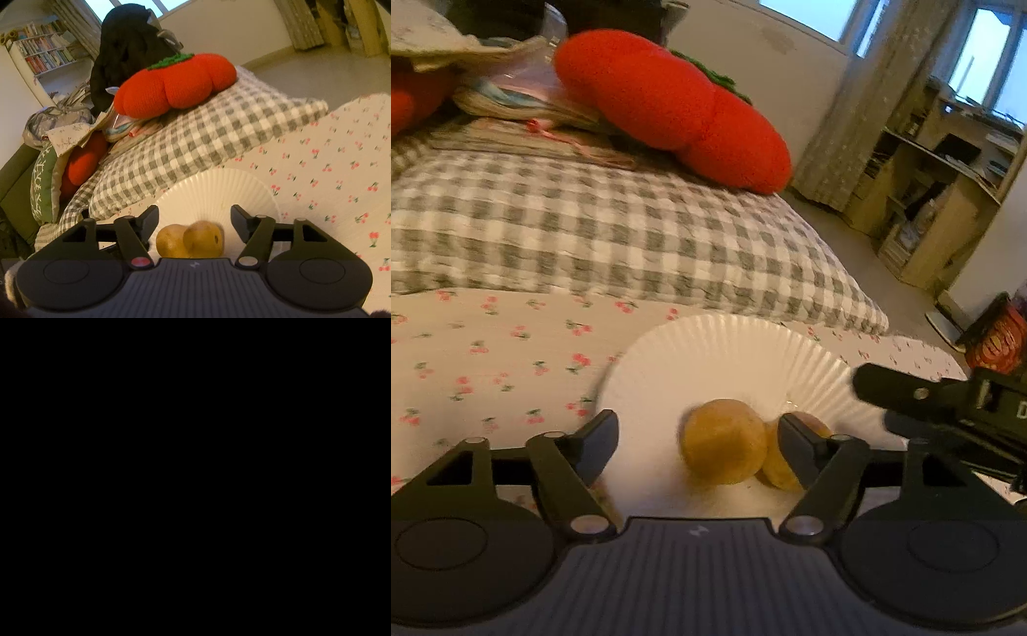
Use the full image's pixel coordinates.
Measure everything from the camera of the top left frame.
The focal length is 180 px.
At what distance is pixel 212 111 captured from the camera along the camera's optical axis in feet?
1.148

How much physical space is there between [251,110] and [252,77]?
23.5 centimetres

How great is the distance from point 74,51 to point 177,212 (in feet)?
7.244

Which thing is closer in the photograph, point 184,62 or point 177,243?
point 177,243

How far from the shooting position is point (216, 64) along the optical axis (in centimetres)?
39.1

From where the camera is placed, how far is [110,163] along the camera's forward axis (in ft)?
1.623

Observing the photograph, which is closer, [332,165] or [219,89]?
[332,165]

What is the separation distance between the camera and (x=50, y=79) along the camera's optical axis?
44.69 inches

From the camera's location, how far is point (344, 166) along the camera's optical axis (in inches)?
7.09

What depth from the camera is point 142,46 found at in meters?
0.873

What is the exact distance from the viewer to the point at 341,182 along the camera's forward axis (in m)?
0.171

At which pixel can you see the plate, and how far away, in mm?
[215, 191], 244 mm

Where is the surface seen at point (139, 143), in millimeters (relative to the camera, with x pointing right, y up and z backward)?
(-146, 60, -465)

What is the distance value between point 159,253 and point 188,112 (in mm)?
316

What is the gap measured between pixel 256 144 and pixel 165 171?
17.7 centimetres

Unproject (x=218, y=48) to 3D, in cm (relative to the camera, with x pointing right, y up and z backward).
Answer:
(27.8, 133.5, -174.3)

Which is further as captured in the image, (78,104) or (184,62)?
(78,104)

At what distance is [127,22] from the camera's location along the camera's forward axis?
2.855 feet

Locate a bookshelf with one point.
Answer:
[46,56]
